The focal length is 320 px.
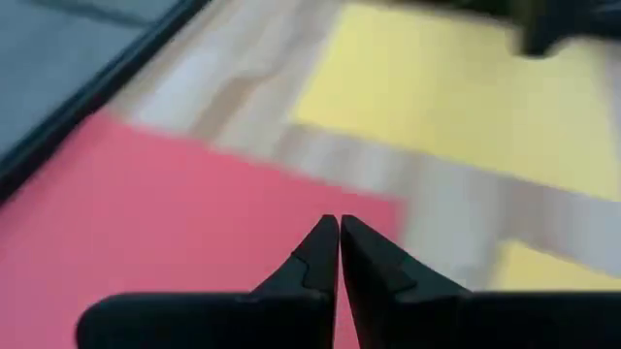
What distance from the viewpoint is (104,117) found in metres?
0.318

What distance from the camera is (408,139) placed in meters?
0.306

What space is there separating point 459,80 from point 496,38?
103mm

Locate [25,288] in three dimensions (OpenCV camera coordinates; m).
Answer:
(-0.211, 0.082, 0.228)

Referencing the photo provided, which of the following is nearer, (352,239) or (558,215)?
(352,239)

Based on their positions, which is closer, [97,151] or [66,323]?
[66,323]

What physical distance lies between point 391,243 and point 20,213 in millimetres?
320

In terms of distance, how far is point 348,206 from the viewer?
268mm

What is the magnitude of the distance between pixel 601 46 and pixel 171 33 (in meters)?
0.535

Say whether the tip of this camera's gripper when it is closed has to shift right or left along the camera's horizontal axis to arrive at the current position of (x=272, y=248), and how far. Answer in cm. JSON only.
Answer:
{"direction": "left", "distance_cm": 4.2}

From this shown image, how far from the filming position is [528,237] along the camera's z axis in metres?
0.253

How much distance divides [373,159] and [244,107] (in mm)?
145

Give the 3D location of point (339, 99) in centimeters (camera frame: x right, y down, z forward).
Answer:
(2.8, -8.3, 33.4)

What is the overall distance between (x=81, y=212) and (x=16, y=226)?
4.9 centimetres

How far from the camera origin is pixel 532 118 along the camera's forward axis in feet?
1.056

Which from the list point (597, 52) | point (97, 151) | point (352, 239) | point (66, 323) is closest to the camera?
point (352, 239)

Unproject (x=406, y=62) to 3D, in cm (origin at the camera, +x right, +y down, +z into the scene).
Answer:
(10.9, -13.4, 36.6)

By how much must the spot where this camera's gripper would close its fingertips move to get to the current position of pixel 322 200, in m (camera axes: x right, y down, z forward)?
(-0.002, 0.001, 0.161)

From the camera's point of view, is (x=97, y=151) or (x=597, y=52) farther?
(x=597, y=52)

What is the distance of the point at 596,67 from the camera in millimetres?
365

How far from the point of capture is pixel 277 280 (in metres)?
0.062

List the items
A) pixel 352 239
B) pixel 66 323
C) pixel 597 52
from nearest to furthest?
pixel 352 239
pixel 66 323
pixel 597 52

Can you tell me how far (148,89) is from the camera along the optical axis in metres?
0.341

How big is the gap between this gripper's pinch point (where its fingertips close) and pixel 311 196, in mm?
163

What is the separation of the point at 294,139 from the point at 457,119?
16.8 centimetres

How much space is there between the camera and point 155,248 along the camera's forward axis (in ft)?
0.806

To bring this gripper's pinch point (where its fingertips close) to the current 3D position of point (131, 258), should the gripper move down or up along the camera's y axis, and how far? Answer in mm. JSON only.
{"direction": "down", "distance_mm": 44}
